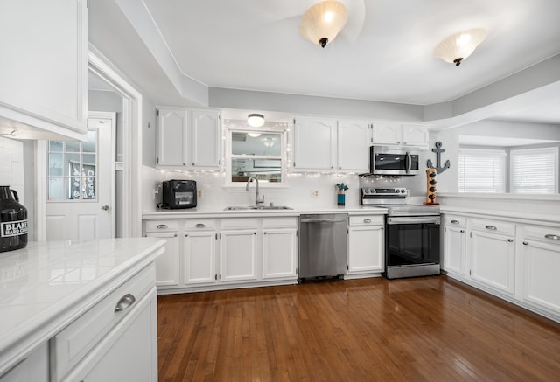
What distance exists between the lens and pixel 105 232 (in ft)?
9.38

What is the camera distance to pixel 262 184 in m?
3.50

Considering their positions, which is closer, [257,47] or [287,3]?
[287,3]

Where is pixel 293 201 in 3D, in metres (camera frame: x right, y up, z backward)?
(0.21, -0.16, -3.57)

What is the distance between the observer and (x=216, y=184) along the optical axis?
335 cm

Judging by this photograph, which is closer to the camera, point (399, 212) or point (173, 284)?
point (173, 284)

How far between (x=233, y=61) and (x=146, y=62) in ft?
2.76

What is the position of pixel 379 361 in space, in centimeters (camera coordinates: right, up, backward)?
(69, -119, -162)

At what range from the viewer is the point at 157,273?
253 centimetres

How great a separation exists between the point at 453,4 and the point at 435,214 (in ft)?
8.09

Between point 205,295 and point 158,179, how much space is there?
1597 millimetres

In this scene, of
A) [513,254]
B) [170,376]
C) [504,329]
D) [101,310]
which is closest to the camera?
[101,310]

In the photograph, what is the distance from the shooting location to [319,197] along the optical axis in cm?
363

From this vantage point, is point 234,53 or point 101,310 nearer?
point 101,310

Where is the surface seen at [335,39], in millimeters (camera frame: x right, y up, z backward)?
(493, 1343, -2059)

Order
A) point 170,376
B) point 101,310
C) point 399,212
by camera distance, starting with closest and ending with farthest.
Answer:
point 101,310 < point 170,376 < point 399,212

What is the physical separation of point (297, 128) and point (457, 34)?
1.86m

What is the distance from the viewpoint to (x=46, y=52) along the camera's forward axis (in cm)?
91

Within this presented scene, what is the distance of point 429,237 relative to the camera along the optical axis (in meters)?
3.22

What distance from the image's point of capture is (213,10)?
1752 mm

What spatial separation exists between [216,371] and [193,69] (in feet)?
9.26

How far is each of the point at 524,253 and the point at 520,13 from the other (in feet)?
6.98

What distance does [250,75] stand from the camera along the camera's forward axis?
274 centimetres
